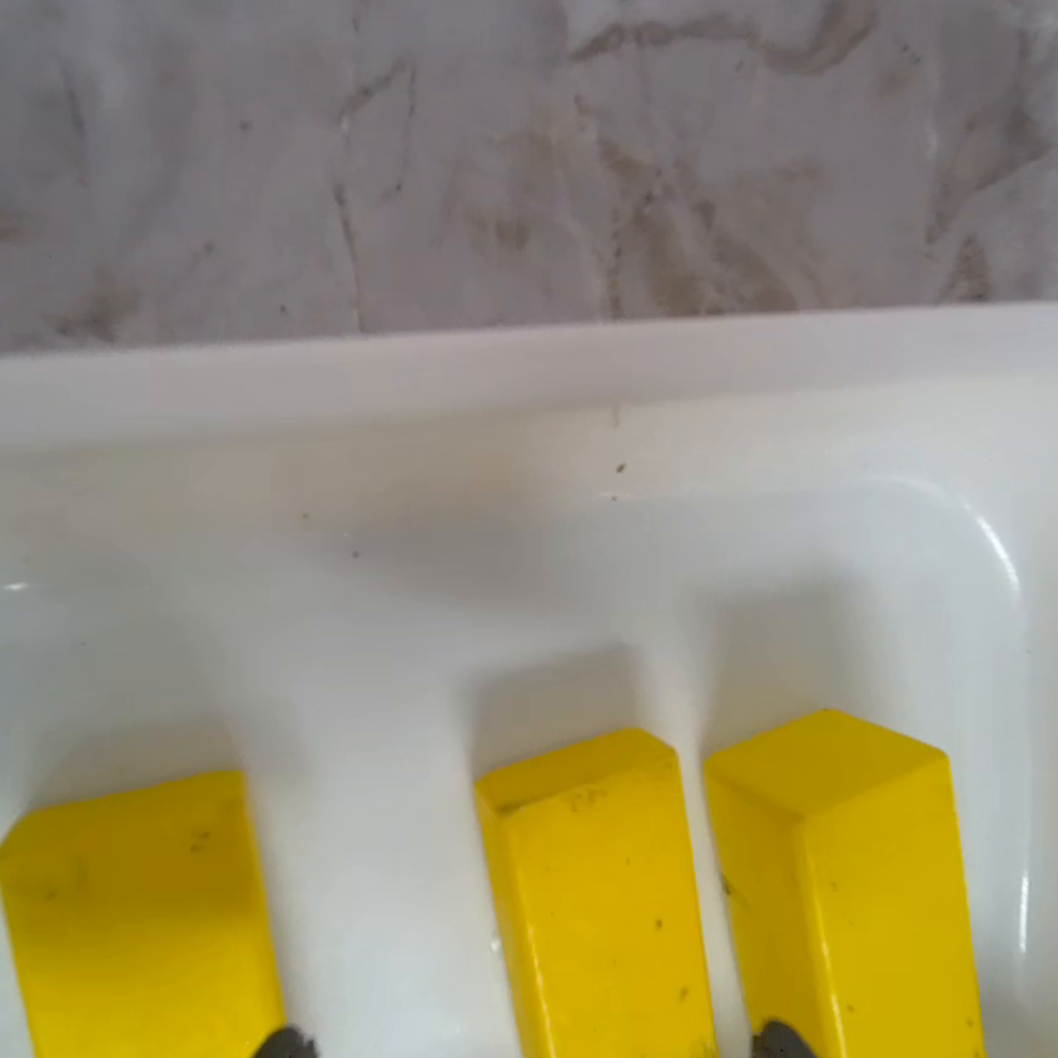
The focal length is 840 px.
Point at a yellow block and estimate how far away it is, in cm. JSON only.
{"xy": [830, 798], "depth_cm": 12.3}
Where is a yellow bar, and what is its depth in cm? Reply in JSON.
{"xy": [129, 877], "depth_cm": 10.3}
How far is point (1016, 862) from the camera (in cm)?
17.1
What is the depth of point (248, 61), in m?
0.109
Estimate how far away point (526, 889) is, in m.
0.118
